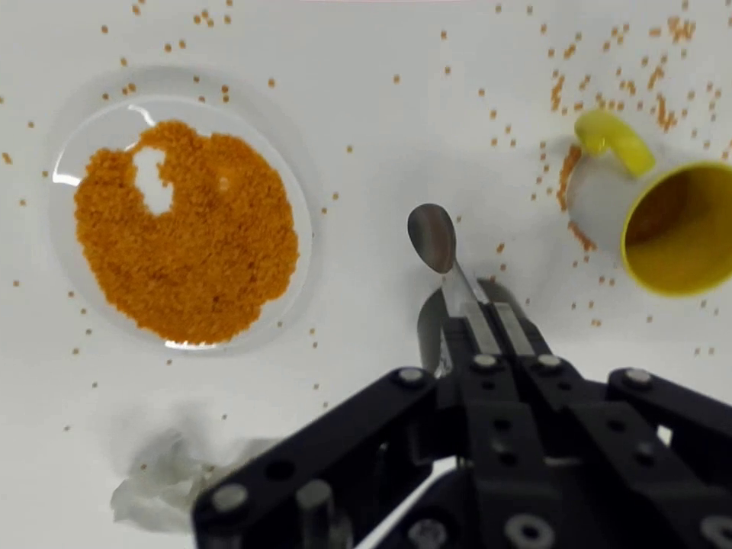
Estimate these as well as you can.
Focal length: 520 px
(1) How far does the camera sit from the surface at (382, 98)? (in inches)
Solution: About 14.3 inches
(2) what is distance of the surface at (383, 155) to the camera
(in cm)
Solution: About 37.7 centimeters
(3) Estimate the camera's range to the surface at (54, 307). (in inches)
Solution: About 16.7 inches
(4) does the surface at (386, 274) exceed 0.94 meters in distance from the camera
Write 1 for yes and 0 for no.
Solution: 0
